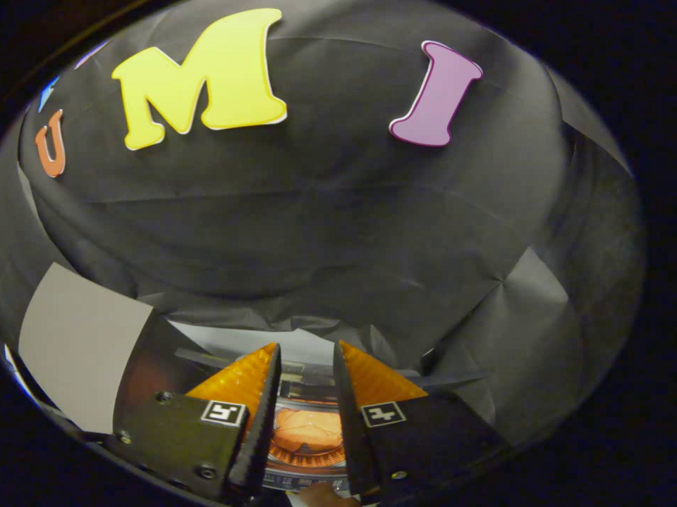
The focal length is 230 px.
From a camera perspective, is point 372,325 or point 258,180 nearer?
point 258,180

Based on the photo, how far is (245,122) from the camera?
0.280 metres

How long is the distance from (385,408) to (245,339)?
1.221 metres

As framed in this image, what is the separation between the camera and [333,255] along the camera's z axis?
64.4 centimetres

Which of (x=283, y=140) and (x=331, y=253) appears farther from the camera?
(x=331, y=253)

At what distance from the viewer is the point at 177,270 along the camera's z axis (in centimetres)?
66.7

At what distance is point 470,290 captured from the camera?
0.567 metres

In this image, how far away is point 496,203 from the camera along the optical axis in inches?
16.22

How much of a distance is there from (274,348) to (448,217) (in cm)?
50.6

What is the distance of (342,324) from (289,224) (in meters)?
0.700

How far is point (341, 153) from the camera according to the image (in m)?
0.373

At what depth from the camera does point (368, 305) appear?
0.846 meters

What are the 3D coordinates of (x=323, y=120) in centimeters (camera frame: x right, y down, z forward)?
(-1.7, -24.5, 30.4)

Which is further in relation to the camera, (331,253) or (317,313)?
(317,313)

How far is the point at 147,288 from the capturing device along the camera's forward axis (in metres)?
0.801

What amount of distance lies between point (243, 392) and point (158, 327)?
21.1 cm

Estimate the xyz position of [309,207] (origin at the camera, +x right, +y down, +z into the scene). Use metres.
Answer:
(-0.062, -0.115, 0.482)
